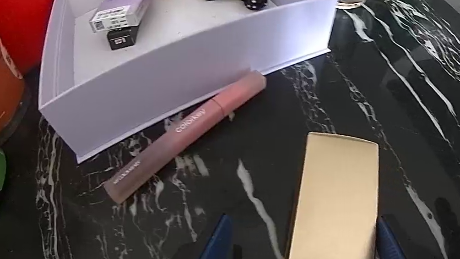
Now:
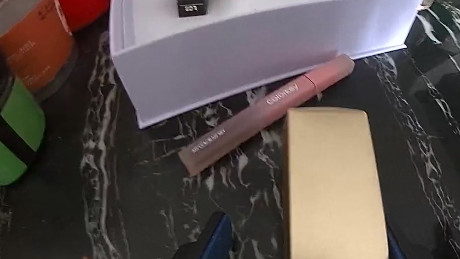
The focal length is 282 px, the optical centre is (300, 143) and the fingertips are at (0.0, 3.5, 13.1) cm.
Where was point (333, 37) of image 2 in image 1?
[249, 53]
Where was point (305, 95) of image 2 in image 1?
[215, 117]
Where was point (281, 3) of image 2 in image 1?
[204, 23]
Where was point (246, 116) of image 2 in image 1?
[158, 145]
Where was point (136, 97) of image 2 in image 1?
[69, 139]
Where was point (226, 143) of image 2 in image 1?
[143, 173]
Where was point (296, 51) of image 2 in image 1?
[213, 73]
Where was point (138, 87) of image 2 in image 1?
[70, 130]
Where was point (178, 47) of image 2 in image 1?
[103, 86]
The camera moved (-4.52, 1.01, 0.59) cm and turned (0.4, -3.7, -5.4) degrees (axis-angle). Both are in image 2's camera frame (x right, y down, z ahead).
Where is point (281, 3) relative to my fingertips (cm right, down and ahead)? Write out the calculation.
In image 1: (204, 23)
Lens distortion: too large to triangulate
Depth ≈ 23.5 cm
Right of the camera ≈ -1.7 cm
Down from the camera ≈ -12.9 cm
From the fingertips = (right, down, depth) - fingertips = (-1.7, -12.9, 23.5) - (0.0, 3.5, 13.1) = (-1.7, -16.4, 10.4) cm
Between the fingers? no
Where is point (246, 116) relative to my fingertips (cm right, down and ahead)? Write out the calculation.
In image 1: (158, 145)
Lens distortion: too large to triangulate
Depth ≈ 15.3 cm
Right of the camera = (x - centre x) · depth / focal length = (246 - 300) · 15.3 / 282 = -2.9 cm
Down from the camera = (y - centre y) · depth / focal length = (116 - 143) · 15.3 / 282 = -1.5 cm
From the fingertips = (right, down, depth) - fingertips = (-2.9, -1.5, 15.3) - (0.0, 3.5, 13.1) = (-2.9, -5.0, 2.2) cm
Between the fingers? no
